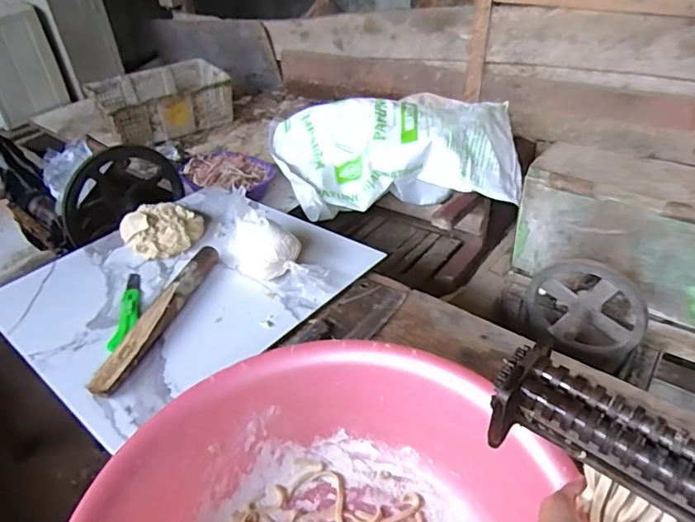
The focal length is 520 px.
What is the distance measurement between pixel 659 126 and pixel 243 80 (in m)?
1.665

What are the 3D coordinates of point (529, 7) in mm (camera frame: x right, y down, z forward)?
(543, -754, 1554)

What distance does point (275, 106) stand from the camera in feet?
6.877

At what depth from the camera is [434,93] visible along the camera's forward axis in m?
1.826

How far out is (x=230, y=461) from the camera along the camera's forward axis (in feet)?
1.777

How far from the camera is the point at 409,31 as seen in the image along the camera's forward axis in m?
1.789

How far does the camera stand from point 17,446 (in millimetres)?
1653

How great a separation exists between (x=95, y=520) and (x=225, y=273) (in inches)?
18.90

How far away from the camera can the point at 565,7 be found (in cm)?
148.8

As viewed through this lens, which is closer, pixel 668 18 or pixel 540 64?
pixel 668 18

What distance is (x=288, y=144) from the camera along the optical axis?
60.48 inches

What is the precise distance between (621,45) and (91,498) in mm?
1629

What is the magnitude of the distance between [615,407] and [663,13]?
1.448m

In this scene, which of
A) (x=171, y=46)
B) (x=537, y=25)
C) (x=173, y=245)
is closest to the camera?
(x=173, y=245)

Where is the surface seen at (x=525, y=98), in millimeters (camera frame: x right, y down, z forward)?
(576, -525, 1686)

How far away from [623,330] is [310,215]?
0.776 m

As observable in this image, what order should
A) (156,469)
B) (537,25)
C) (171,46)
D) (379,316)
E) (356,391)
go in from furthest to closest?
(171,46), (537,25), (379,316), (356,391), (156,469)

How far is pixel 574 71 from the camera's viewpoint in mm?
1568

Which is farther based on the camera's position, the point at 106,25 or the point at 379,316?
the point at 106,25

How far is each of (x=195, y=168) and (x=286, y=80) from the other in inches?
33.28

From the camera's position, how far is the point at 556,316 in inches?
39.93

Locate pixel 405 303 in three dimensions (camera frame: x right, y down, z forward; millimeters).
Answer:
(88, 64, 791)

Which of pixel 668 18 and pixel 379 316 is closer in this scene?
pixel 379 316
